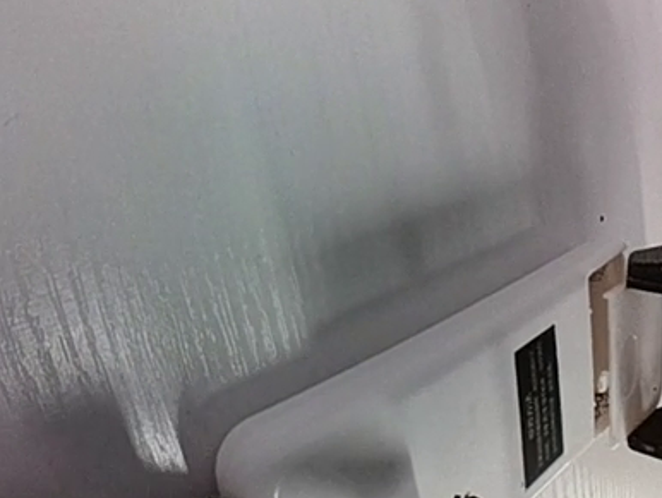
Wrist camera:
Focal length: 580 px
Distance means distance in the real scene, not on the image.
distance from the point at (172, 476) to the point at (132, 263) is roughly 3.7 centimetres
The point at (434, 327) appears at a camera distance of 12.0 centimetres.
The distance separating the point at (434, 327) and the point at (88, 52) is roughly 8.5 centimetres.
From where the picture was taken, the point at (172, 476) is about 9.3 centimetres away.
Ranking the point at (239, 220) and the point at (412, 321) by depth, the farther comes out as the point at (412, 321).
From the viewpoint of this photo, the point at (88, 52) is 8.2 centimetres away.
From the look of it, the point at (35, 78) is 7.7 centimetres from the camera.
The camera is separated from the point at (132, 263) by 8.9 centimetres.
